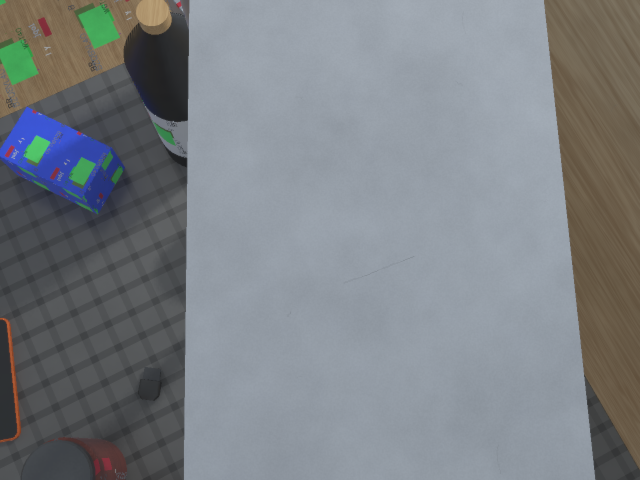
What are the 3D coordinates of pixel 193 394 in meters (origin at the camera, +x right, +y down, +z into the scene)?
(-0.053, 0.064, 0.339)

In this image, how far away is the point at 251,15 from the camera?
38.2 centimetres

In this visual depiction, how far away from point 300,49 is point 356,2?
1.41 inches

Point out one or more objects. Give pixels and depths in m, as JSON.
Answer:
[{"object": "plug", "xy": [150, 384], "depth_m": 0.959}]

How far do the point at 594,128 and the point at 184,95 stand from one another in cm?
53.3

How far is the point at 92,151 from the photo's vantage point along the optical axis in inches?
37.98

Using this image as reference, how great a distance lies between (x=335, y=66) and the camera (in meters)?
0.376

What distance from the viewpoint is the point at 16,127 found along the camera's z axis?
3.186ft

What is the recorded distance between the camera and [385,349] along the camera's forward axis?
13.56 inches

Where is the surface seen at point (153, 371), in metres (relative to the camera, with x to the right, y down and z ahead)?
(-0.197, 0.156, 0.965)

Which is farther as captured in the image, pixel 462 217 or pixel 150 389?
pixel 150 389

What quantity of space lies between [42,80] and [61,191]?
1.141 m

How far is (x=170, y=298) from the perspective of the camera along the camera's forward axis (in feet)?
3.268

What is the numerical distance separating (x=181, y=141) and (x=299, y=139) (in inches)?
23.66

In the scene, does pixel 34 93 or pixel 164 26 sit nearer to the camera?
pixel 164 26

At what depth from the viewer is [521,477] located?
33.2cm

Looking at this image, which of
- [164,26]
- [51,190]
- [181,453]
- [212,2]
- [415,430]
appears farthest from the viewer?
[51,190]

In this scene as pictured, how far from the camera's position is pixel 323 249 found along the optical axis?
1.164 ft
